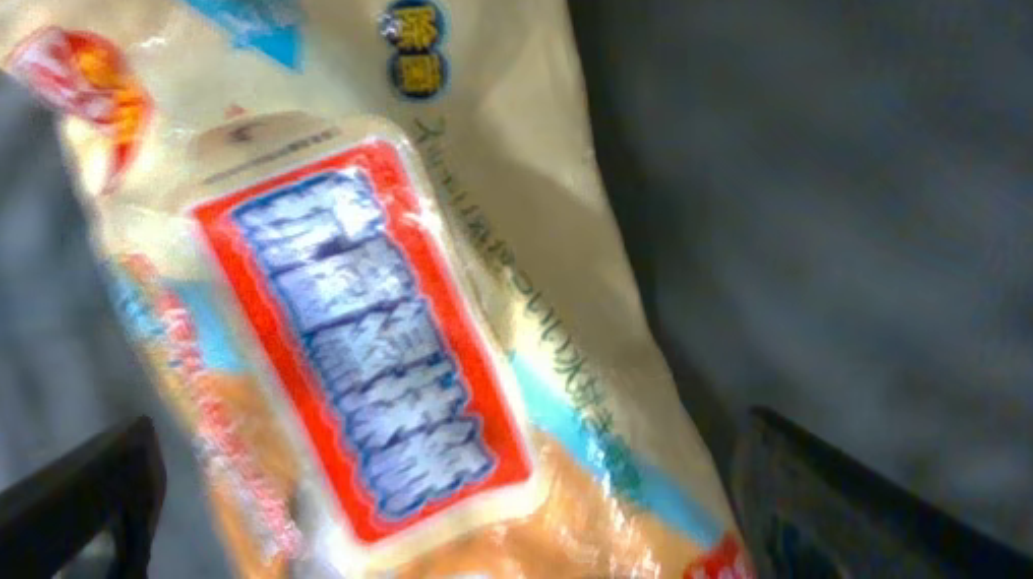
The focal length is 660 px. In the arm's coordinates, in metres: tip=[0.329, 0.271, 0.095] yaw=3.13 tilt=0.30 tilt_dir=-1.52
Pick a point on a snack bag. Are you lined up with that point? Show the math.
Snack bag: at (285, 39)
Where the gripper would land: (452, 348)
Error right in the image ≈ -0.029 m
Error up in the image ≈ 0.060 m
Image right, in the arm's axes = (cos(yaw), sin(yaw)) = (cos(3.13), sin(3.13)) = (-1.000, 0.012)
Image up, in the arm's axes = (-sin(yaw), cos(yaw)) = (-0.012, -1.000)
Move = error right · image right + error up · image up = -0.029 · (-1.000, 0.012) + 0.060 · (-0.012, -1.000) = (0.028, -0.060) m
Target = tip + move = (0.329, 0.271) + (0.028, -0.060) = (0.357, 0.211) m
Distance to move = √(0.028² + (-0.060)²) = 0.066 m
Lined up (within 0.02 m)? 0.066 ≥ 0.02, so no
